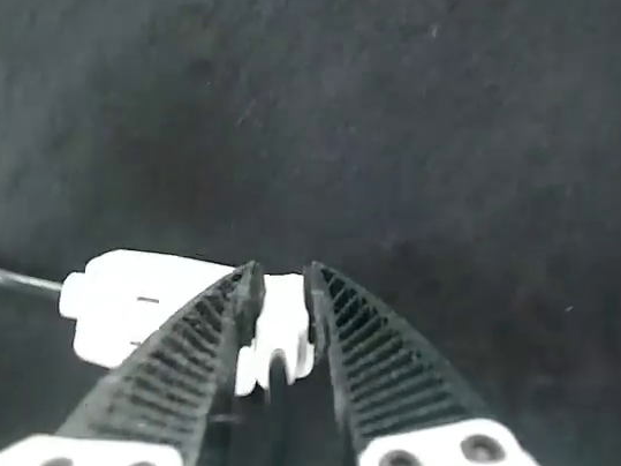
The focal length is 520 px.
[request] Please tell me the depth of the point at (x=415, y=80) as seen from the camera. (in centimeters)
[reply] The depth is 14.0 cm.
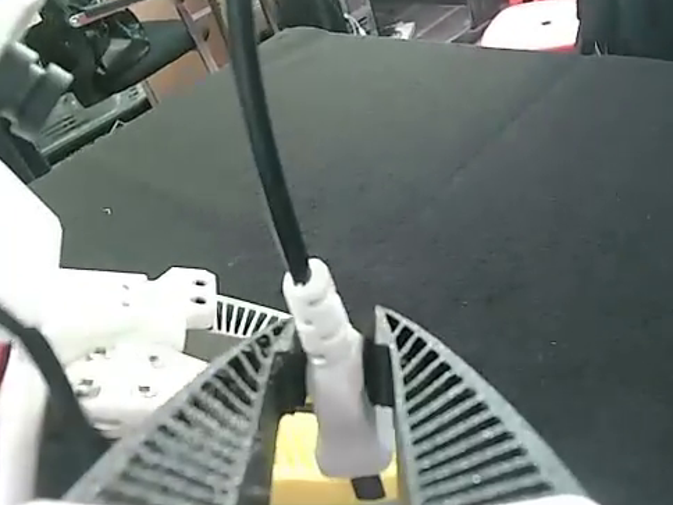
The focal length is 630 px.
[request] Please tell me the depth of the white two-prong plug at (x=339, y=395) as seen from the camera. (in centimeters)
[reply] The depth is 12.3 cm.
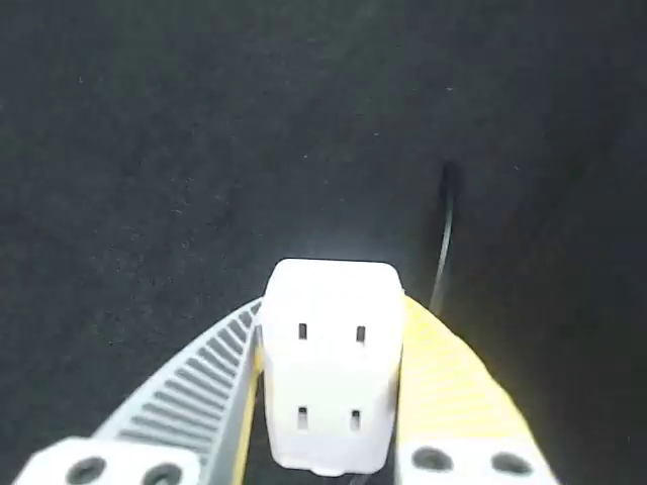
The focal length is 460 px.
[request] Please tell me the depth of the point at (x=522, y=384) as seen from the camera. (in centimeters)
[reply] The depth is 20.3 cm.
